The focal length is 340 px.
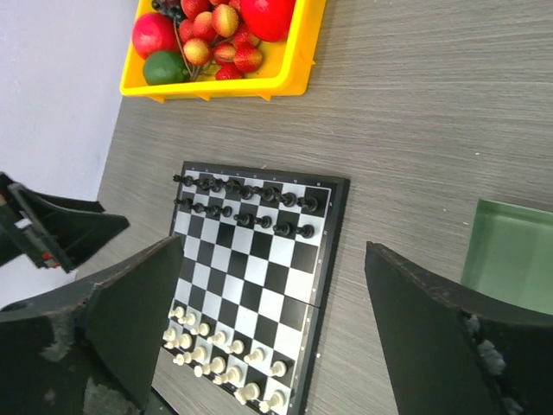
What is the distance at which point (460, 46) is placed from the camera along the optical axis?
0.321 m

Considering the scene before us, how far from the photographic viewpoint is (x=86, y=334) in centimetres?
7.7

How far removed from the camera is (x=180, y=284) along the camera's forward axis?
0.494 metres

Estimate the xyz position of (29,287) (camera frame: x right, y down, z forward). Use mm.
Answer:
(-545, 176, 736)

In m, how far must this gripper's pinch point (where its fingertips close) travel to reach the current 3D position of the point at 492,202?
0.188

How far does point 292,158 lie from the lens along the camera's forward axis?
423 millimetres

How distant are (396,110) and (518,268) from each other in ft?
0.607

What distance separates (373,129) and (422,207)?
100mm

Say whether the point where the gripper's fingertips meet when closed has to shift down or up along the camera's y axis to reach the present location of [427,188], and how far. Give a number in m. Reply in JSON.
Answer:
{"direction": "up", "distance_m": 0.035}

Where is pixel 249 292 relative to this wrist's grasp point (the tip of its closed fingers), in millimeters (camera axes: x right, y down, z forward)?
(-32, 87, 266)

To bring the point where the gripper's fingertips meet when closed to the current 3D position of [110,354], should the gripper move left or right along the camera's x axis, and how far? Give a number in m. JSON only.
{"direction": "left", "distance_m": 0.041}

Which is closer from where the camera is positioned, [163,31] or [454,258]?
[454,258]

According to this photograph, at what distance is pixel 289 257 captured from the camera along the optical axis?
0.387 meters

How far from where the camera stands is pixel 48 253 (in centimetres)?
35.1

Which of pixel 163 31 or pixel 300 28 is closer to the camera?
pixel 300 28

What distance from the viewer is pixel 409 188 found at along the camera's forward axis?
333 mm

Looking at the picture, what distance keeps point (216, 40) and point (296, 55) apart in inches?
6.29

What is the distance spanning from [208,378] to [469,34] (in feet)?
1.611

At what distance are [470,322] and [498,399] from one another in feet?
0.047

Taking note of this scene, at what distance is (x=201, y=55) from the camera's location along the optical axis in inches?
18.27

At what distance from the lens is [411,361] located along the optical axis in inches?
3.86

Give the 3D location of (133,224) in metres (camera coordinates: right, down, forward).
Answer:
(-0.264, 0.031, 0.617)

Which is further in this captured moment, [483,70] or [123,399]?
[483,70]

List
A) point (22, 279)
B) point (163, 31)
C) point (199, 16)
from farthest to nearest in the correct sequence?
point (22, 279) → point (163, 31) → point (199, 16)

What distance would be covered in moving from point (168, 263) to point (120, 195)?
586 mm

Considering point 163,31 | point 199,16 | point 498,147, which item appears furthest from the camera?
point 163,31

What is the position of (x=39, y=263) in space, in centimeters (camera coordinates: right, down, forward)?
(-24.7, 5.8, 34.6)
